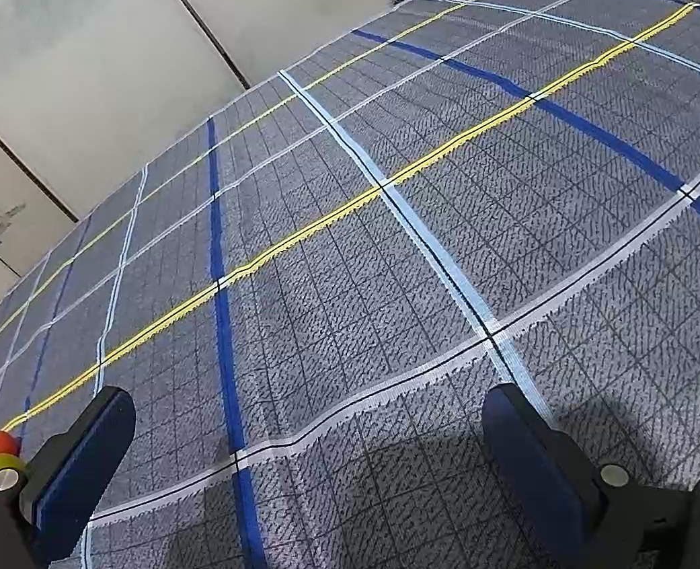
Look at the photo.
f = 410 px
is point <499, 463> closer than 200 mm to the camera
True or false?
True.

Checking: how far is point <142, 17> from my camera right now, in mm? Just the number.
587

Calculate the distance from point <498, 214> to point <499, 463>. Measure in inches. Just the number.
4.1

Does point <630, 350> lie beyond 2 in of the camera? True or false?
True.

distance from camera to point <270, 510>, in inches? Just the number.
4.9

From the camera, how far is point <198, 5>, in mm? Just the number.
609

